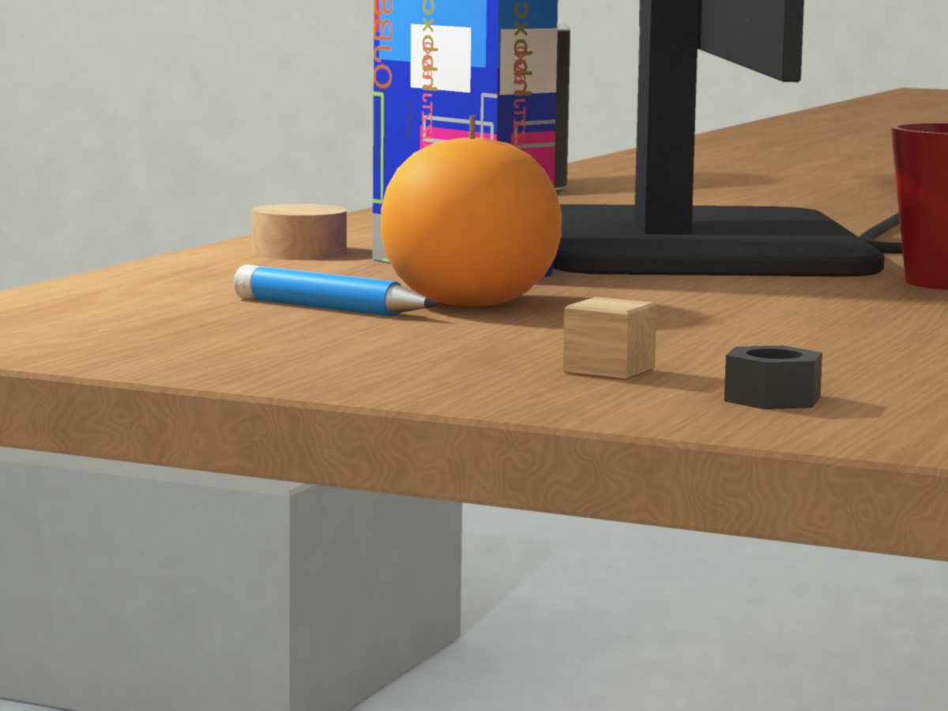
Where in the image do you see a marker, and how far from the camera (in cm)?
(327, 291), 101.4 cm

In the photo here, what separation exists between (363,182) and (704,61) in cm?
60.5

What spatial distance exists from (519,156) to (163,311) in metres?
0.171

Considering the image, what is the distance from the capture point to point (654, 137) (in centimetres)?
120.9

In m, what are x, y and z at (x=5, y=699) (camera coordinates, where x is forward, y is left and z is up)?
(2.412, 0.491, -0.360)

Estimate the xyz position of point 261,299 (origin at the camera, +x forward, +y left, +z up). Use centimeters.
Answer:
(103.9, 9.6, 2.5)

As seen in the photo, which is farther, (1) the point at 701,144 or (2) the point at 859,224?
(1) the point at 701,144

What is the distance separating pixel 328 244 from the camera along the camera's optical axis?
1179 millimetres

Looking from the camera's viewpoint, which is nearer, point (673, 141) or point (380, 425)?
point (380, 425)

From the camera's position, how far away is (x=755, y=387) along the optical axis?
2.690ft

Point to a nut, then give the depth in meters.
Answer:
[773, 377], 0.817 meters

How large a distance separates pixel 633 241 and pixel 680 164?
54 mm

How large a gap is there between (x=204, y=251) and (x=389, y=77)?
13.9cm

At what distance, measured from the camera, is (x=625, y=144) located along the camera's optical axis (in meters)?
3.869

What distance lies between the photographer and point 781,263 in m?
1.140

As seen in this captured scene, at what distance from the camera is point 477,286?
3.299 ft

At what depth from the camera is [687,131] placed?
3.968ft

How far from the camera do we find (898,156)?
1.109m

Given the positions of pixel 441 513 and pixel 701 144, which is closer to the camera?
pixel 701 144
